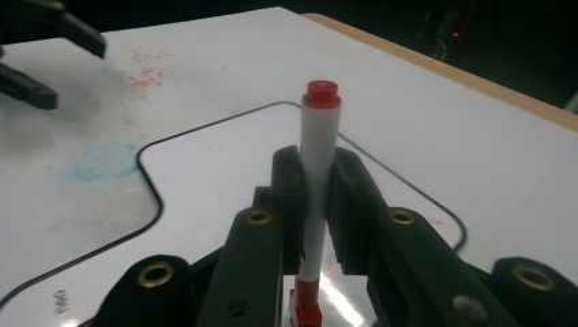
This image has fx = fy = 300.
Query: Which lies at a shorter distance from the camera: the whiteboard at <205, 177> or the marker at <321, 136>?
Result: the marker
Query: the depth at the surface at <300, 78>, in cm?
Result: 35.8cm
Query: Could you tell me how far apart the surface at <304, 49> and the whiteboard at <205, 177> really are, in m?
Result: 0.286m
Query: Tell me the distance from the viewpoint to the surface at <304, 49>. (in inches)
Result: 16.8in
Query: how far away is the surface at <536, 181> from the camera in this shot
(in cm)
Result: 24.4cm
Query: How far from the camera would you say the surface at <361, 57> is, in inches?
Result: 16.5in
